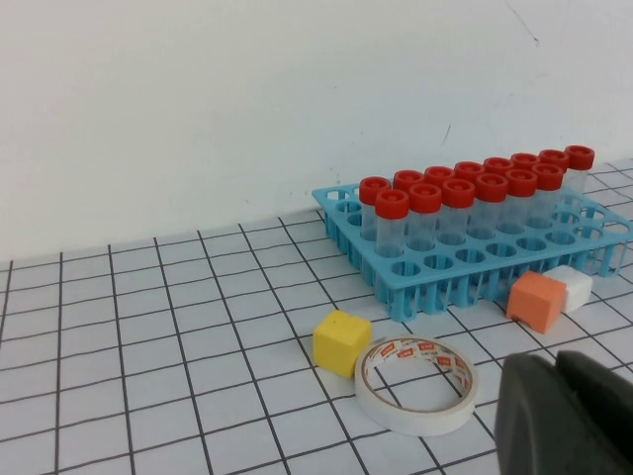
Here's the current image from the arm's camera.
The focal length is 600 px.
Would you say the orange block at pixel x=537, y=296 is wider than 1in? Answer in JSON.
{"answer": true}
